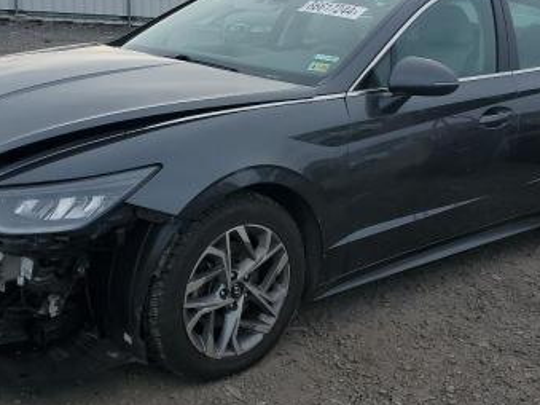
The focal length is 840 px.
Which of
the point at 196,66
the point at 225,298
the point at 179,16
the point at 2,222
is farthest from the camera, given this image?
the point at 179,16

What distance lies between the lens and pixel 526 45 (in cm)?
472

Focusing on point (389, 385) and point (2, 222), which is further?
point (389, 385)

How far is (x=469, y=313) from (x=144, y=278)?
1.95 m

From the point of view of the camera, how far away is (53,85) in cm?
347

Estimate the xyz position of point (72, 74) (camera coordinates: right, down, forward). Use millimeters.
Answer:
(-872, -566, 3666)

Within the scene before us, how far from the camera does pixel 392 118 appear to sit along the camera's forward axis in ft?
12.5

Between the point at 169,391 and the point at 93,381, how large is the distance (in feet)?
0.98

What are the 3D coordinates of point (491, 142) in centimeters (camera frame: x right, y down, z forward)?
(114, -31, 434)

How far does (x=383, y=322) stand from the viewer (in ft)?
13.3

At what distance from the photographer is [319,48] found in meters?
3.94

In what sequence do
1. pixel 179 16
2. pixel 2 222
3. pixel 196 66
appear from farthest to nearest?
pixel 179 16
pixel 196 66
pixel 2 222

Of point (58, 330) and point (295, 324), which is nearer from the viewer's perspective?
point (58, 330)

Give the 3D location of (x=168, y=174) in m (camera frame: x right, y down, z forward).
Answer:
(-0.37, -0.10, 3.01)

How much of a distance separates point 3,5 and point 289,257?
1679cm

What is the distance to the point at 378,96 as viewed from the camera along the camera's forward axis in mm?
3774

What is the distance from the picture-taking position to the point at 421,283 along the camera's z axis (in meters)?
4.58

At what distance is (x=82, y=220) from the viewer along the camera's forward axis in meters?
2.81

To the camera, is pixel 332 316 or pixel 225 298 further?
pixel 332 316

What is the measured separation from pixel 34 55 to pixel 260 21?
1.18 meters

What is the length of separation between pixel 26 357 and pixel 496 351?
2098 mm

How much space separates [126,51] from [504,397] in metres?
2.46

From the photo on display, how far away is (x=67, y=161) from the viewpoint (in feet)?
9.58
